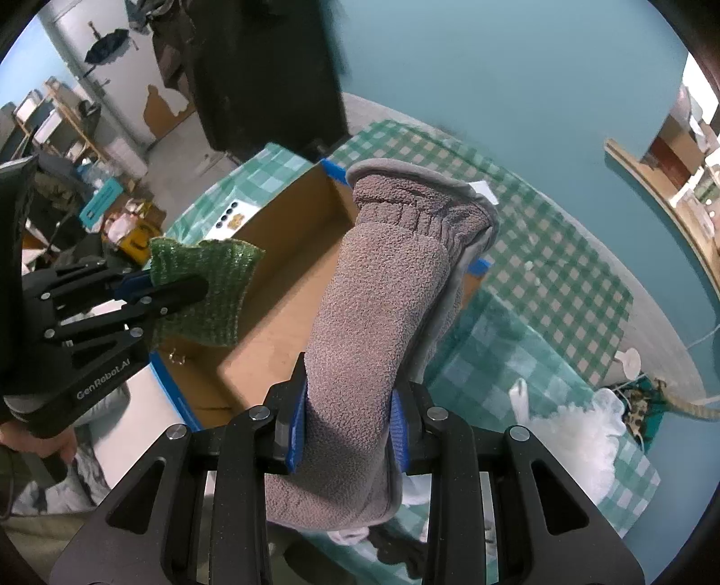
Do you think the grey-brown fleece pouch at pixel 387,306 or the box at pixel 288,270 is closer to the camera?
the grey-brown fleece pouch
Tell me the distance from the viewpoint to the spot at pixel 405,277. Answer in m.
around 0.110 m
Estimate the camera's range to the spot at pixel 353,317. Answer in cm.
around 10.9 cm
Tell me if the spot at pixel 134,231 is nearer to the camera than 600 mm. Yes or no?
no
